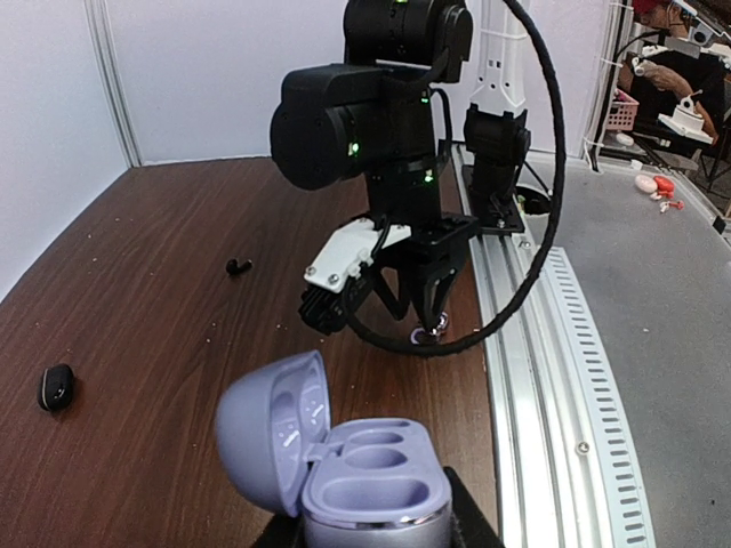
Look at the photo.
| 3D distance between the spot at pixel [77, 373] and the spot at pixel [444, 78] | 45.0 cm |
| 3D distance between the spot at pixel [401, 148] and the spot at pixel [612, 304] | 31.5 cm |
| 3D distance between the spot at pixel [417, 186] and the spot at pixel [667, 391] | 31.7 cm |
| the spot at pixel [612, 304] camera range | 38.8 cm |
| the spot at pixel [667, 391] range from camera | 29.8 cm |
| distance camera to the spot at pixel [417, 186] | 26.7 cm |
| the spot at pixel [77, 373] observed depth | 32.6 cm |
